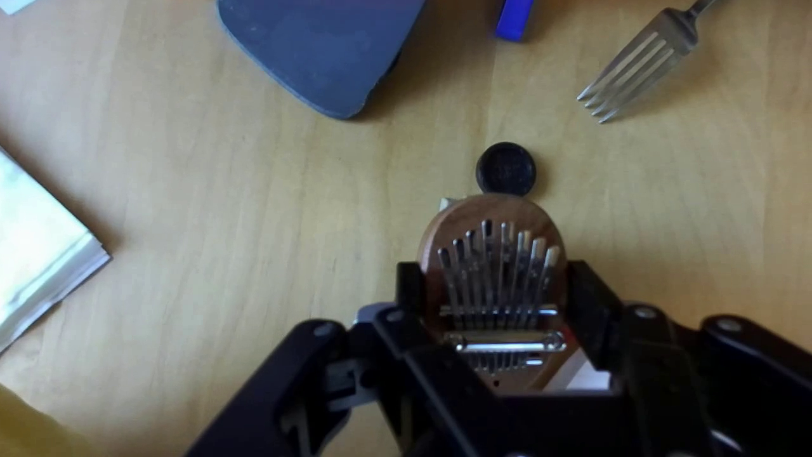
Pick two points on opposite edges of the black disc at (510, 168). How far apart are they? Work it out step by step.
True size ≈ 3.2 cm
Edge pixels: (476, 164), (536, 171)
Size in pixels = √((536 − 476)² + (171 − 164)²) = 60 px
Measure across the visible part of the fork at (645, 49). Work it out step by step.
True size ≈ 2.6 cm
Edge pixels: (633, 37), (667, 72)
Size in pixels = √((667 − 633)² + (72 − 37)²) = 49 px
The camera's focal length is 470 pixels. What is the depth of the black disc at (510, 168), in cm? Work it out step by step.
Depth = focal length × true size ÷ size in pixels = 470 × 3.2 ÷ 60 = 25.1 cm
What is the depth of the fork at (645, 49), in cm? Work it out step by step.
Depth = focal length × true size ÷ size in pixels = 470 × 2.6 ÷ 49 = 24.9 cm
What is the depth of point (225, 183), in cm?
23.2
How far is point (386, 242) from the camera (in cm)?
24.0
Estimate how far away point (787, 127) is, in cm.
28.1
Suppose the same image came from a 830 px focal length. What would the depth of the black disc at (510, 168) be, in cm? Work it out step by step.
Depth = focal length × true size ÷ size in pixels = 830 × 3.2 ÷ 60 = 44.3 cm
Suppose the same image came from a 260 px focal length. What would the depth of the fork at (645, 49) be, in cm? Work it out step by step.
Depth = focal length × true size ÷ size in pixels = 260 × 2.6 ÷ 49 = 13.8 cm
